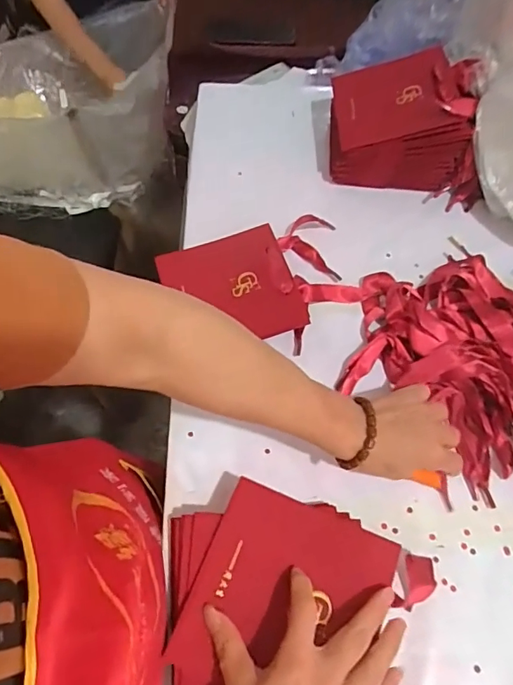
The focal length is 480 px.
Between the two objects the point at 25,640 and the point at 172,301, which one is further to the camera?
the point at 172,301

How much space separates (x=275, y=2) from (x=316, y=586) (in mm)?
1136

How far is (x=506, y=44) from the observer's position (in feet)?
1.920

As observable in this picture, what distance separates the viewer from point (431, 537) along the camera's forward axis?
1.416ft

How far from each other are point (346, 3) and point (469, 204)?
69.8cm

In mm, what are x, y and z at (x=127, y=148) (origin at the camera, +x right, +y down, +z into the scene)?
(-301, -454, 1130)

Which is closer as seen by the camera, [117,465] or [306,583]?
[306,583]

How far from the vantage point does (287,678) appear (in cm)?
30.0

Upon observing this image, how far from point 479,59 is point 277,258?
1.127ft

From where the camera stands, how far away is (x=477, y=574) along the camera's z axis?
0.418 meters

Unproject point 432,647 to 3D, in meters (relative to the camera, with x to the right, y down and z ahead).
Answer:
(0.141, 0.246, 0.389)

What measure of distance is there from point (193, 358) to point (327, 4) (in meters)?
1.068

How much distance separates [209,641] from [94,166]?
37.99 inches

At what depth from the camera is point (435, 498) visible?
0.446 m

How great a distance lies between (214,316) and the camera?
1.011 ft

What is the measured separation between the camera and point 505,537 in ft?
1.421

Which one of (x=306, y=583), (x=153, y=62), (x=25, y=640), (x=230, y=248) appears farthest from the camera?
(x=153, y=62)

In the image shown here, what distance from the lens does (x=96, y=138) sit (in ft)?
3.516

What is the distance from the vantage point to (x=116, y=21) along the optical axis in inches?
50.69

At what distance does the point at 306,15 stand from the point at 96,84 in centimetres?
67.5

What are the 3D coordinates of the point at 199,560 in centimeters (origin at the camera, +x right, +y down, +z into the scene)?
(-4.4, 17.0, 37.6)

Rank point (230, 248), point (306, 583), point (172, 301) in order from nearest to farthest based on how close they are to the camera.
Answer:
point (172, 301)
point (306, 583)
point (230, 248)

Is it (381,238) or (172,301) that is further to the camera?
(381,238)
